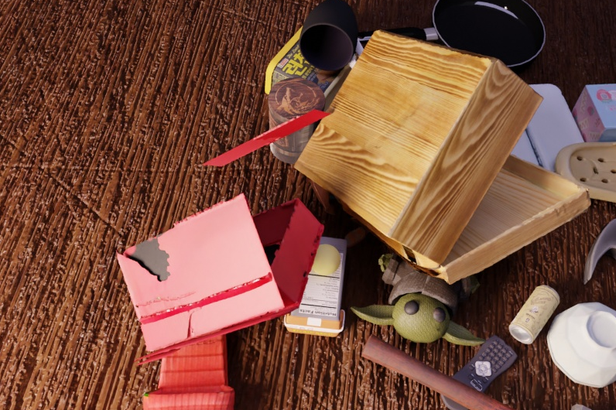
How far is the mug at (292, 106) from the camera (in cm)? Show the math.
Opposite edges: (305, 78), (273, 154)
Real size ≈ 12.3 cm
Apparent size = sqrt((305 - 273)^2 + (154 - 78)^2) = 82 px
Focal length ≈ 710 px
Distance = focal length * real size / apparent size = 710 * 12.3 / 82 = 106.5 cm
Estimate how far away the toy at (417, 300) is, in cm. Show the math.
Opposite edges: (351, 307), (481, 344)
Real size ≈ 18.1 cm
Apparent size = sqrt((481 - 351)^2 + (344 - 307)^2) = 135 px
Distance = focal length * real size / apparent size = 710 * 18.1 / 135 = 95.2 cm
